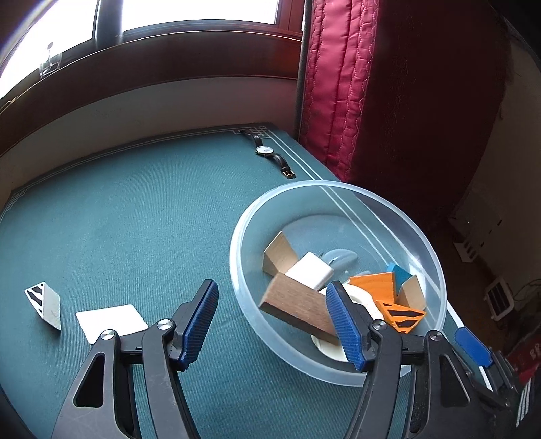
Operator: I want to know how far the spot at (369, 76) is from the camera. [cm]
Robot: I'd estimate 22.1 cm.
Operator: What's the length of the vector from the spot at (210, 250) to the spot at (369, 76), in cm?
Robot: Approximately 32.1 cm.
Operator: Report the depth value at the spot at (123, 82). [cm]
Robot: Roughly 26.3 cm.
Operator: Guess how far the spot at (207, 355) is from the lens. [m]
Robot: Approximately 0.134 m.
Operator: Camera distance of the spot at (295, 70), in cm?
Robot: Depth: 40.6 cm.
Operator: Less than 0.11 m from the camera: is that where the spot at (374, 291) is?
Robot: No.
